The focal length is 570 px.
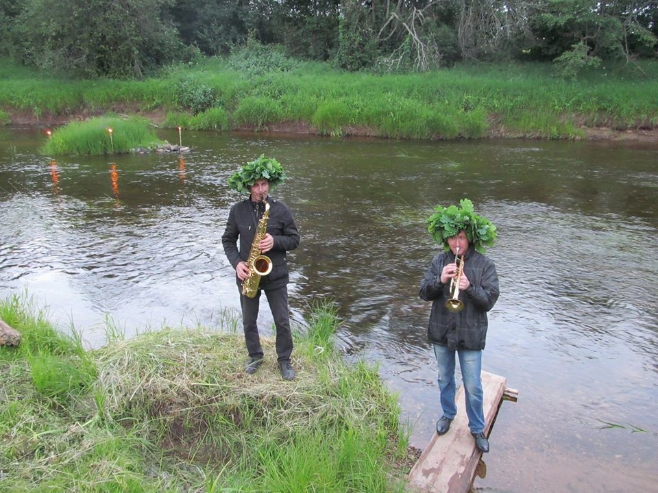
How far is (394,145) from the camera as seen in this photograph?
67.3 feet

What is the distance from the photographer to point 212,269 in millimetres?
8773

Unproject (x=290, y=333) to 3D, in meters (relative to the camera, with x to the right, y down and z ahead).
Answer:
(-0.33, 0.74, 4.84)

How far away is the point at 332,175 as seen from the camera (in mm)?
15531

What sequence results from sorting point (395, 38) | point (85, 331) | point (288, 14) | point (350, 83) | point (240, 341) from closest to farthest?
point (240, 341) < point (85, 331) < point (350, 83) < point (395, 38) < point (288, 14)

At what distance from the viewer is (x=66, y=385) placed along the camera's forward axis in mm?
4727

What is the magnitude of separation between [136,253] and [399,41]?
24.6m

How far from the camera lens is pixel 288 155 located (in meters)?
18.4

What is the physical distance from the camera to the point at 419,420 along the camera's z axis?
5.00 meters

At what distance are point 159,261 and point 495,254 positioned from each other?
216 inches

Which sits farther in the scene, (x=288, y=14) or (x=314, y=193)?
(x=288, y=14)

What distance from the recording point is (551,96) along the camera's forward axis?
916 inches

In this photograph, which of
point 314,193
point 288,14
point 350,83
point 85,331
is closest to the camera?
point 85,331

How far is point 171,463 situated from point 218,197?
9.58 meters

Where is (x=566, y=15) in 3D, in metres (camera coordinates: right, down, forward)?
(10.39, -10.12, 24.77)

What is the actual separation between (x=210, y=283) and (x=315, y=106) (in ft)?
55.4

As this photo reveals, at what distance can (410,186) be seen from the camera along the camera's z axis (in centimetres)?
1412

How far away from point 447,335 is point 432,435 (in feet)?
3.33

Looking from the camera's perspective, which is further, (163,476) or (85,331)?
(85,331)

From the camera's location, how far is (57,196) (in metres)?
13.0

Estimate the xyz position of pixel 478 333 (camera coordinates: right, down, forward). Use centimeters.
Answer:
(114, 66, 431)

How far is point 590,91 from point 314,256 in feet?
63.2

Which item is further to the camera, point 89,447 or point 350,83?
point 350,83
